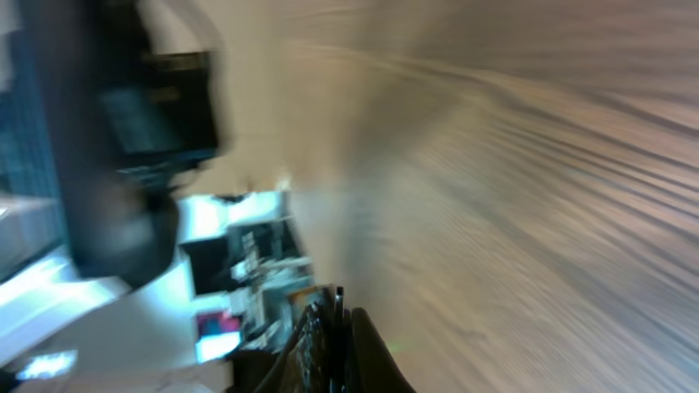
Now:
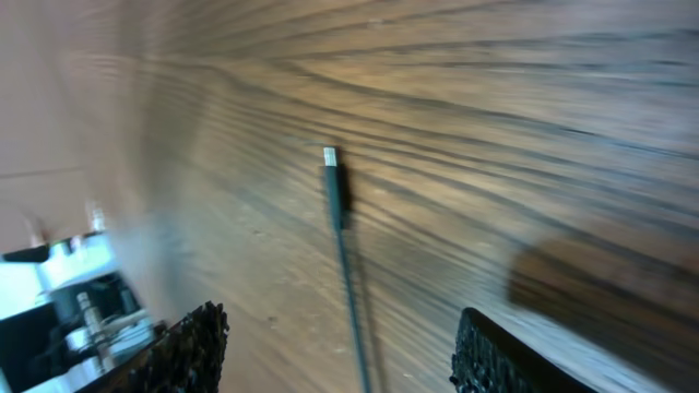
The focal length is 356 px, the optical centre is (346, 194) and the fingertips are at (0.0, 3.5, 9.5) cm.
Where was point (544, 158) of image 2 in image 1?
out of view
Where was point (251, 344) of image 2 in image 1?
[440, 345]
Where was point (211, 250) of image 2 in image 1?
[414, 246]
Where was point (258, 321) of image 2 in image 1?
[457, 329]
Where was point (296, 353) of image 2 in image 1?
[501, 376]
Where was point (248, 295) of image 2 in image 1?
[453, 302]
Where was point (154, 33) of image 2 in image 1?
[406, 36]
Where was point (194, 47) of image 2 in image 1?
[464, 57]
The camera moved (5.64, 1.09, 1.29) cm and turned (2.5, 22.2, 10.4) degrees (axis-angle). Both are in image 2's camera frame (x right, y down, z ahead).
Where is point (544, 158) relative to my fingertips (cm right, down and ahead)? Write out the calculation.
In image 1: out of view, so can't triangulate
Depth ≈ 8.6 cm
Right of the camera = (x − centre x) × depth ÷ focal length = (544 − 346) × 8.6 ÷ 356 = 4.8 cm
Down from the camera = (y − centre y) × depth ÷ focal length = (158 − 194) × 8.6 ÷ 356 = -0.9 cm
Offset = (right, down, depth) − fingertips = (4.8, -0.9, 8.6) − (0.0, 3.5, 9.5) = (4.8, -4.4, -0.9) cm
Between the fingers? no
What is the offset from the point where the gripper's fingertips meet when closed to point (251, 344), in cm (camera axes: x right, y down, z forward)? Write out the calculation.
In image 1: (440, 345)
Lens distortion: small
Corrected for the turn = (440, 345) rotated by (-2.5, -22.2, -10.4) degrees = (327, 351)
Disparity in x = 327 − 251 = 76 px
Pixels from centre = 327 − 346 = -19 px
Depth = (focal length × move right − pixels from centre × move ahead) ÷ disparity = (356 × 5.64 − (-19) × 1.29) ÷ 76 = (2007.84 − (-24.51)) ÷ 76 = 2032.35 ÷ 76 = 26.7 cm
Right of the camera = (x − centre x) × depth ÷ focal length = (251 − 346) × 26.7 ÷ 356 = -7.1 cm
Down from the camera = (y − centre y) × depth ÷ focal length = (344 − 194) × 26.7 ÷ 356 = 11.2 cm
Offset = (right, down, depth) − fingertips = (-7.1, 11.2, 26.7) − (0.0, 3.5, 9.5) = (-7.1, 7.7, 17.2) cm
Between the fingers? no
